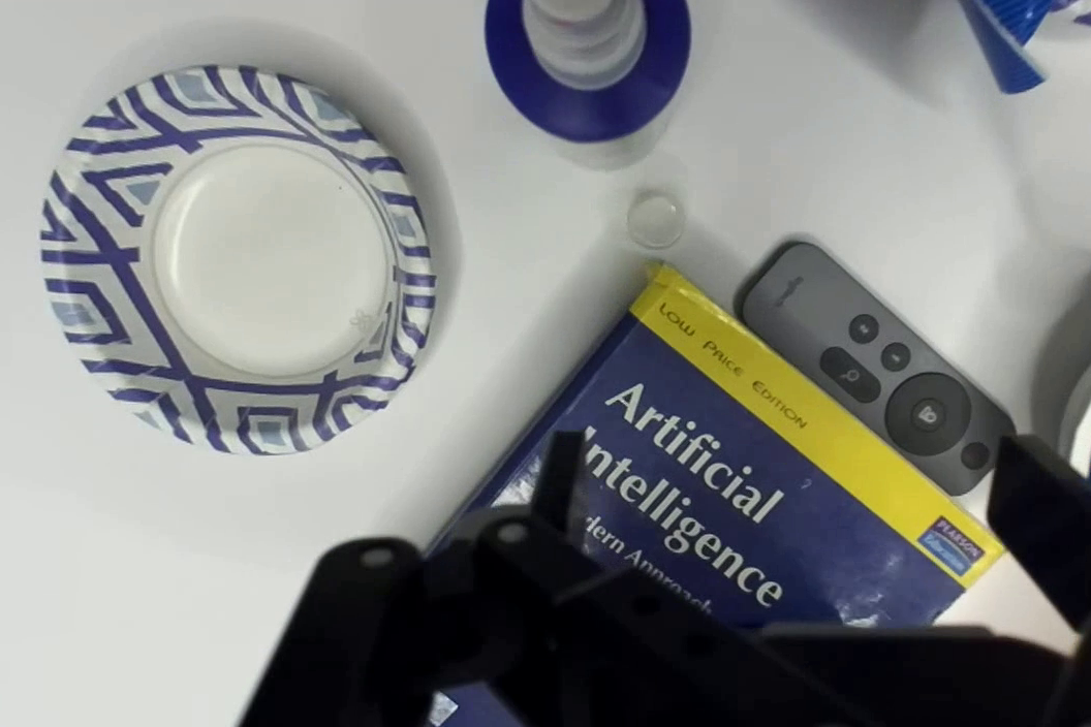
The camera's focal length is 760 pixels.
| the patterned plate physical width | 6 inches. |
| the patterned plate depth estimate | 13 inches. |
